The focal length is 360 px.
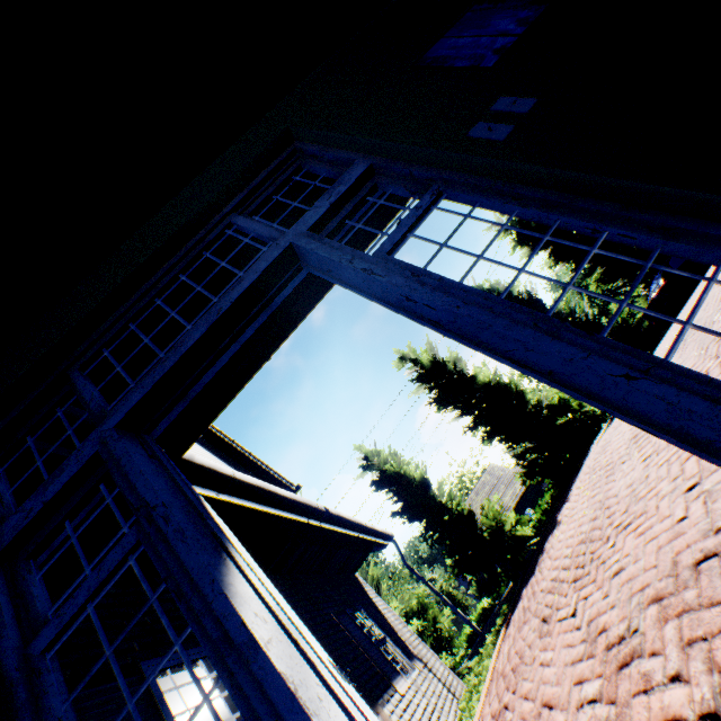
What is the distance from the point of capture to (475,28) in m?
2.09

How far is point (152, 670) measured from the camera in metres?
2.98

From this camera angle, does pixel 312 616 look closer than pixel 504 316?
No

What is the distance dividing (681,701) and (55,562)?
393 cm

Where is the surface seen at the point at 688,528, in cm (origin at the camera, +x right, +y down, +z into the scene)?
(222, 114, 244)

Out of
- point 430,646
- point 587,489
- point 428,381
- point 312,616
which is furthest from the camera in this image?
point 428,381

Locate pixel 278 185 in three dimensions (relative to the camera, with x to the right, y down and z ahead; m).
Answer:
(-0.51, -1.08, 2.23)

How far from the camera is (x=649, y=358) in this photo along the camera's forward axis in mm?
1050

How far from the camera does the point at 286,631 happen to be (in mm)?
1045

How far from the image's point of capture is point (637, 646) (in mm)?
2223

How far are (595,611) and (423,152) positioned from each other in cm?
397

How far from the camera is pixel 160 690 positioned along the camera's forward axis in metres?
2.88

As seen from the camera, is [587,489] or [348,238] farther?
[587,489]

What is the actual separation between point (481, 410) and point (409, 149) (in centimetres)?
1727

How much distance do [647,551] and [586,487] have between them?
4.87m

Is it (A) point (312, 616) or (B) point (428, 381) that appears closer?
(A) point (312, 616)

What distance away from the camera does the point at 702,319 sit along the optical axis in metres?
5.53

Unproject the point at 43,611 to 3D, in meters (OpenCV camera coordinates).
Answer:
(-1.15, 0.91, 1.31)

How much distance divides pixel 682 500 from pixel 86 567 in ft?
16.6

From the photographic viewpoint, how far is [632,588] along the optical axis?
108 inches

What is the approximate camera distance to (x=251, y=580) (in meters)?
1.14

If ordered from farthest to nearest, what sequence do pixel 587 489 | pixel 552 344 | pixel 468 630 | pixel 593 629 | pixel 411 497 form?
pixel 468 630 → pixel 411 497 → pixel 587 489 → pixel 593 629 → pixel 552 344

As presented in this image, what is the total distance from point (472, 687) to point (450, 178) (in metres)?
9.24
